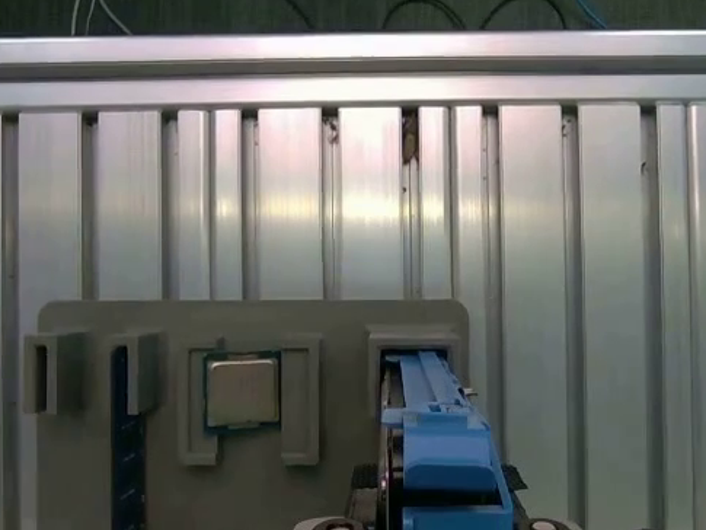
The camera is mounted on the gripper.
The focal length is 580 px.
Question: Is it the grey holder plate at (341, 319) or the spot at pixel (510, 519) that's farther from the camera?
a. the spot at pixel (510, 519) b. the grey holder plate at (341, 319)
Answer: b. the grey holder plate at (341, 319)

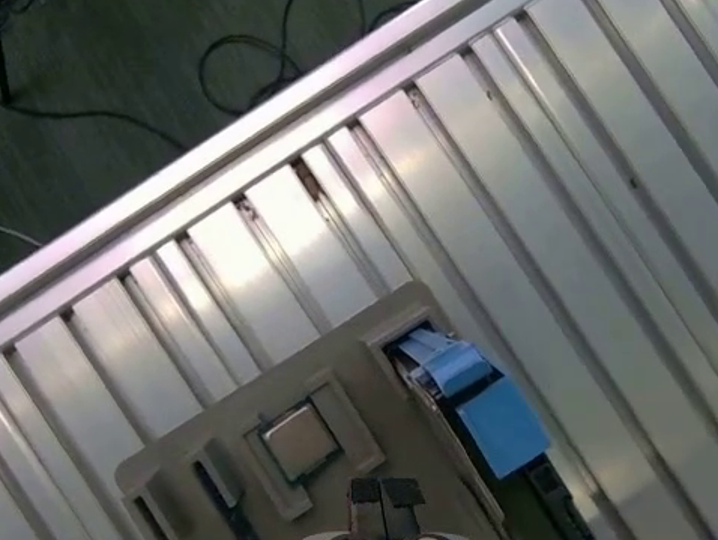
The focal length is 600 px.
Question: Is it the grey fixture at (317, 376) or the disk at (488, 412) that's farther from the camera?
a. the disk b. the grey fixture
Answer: b. the grey fixture

